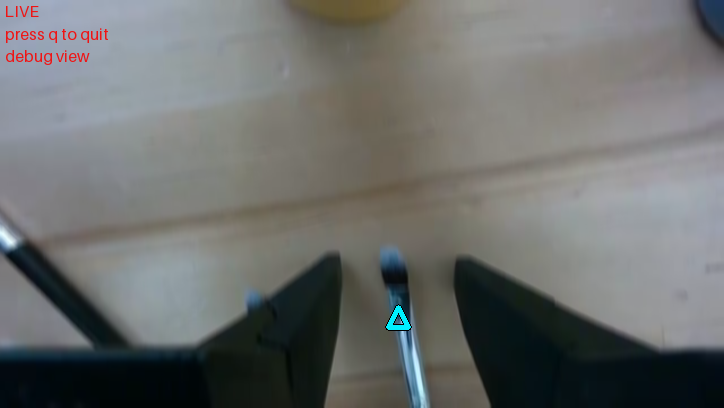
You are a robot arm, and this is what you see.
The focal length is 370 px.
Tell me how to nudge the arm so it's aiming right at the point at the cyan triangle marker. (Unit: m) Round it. left: 0.00 m / down: 0.01 m
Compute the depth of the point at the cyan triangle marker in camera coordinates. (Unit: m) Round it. 0.11 m
